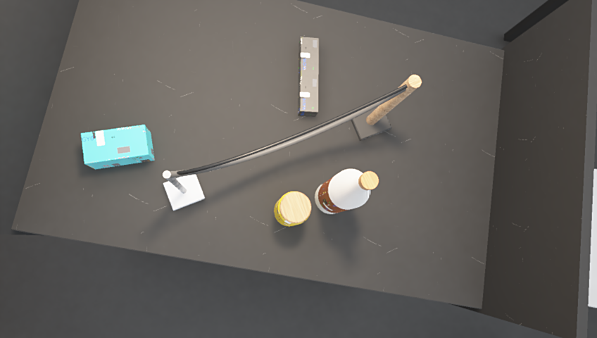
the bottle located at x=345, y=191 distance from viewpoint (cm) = 78
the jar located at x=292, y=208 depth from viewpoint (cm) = 86
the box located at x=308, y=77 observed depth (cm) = 100
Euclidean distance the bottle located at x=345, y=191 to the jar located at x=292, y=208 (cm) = 13
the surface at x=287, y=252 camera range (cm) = 97
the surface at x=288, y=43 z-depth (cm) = 105
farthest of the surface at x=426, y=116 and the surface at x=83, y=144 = surface at x=426, y=116
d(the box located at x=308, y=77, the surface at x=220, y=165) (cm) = 34
